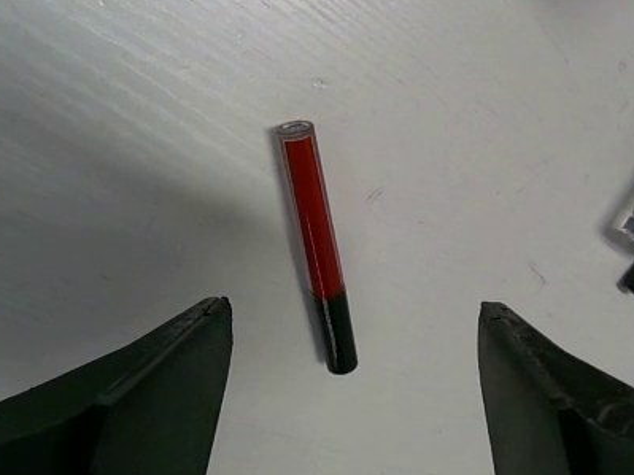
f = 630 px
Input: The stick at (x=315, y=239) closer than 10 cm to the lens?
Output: nope
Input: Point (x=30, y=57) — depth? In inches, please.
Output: about 7.1 in
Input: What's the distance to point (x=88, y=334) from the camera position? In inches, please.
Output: about 8.7 in
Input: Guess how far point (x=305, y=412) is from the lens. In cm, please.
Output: about 27.0 cm
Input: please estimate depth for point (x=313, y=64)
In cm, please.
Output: about 20.9 cm
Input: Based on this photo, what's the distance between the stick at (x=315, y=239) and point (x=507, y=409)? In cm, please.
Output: about 12.4 cm
